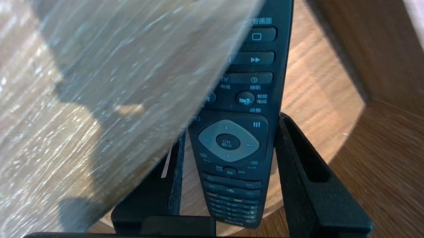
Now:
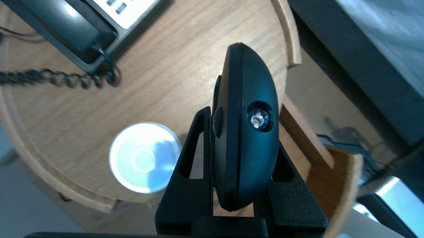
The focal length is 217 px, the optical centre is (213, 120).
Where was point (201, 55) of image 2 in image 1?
out of view
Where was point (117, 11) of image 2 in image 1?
out of view
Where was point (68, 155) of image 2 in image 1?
out of view
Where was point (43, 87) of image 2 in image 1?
out of view
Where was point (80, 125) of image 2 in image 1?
out of view
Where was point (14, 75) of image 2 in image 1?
out of view
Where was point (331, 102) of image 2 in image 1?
out of view
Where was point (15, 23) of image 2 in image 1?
out of view
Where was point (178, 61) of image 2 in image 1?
out of view
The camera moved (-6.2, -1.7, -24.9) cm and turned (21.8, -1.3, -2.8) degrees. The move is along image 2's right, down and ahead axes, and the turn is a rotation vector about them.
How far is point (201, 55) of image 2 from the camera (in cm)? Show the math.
In image 1: out of view, so can't triangulate
Depth by eye ~ 30.4 cm
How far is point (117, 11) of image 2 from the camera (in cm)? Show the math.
In image 1: out of view, so can't triangulate
Depth by eye ~ 25.9 cm
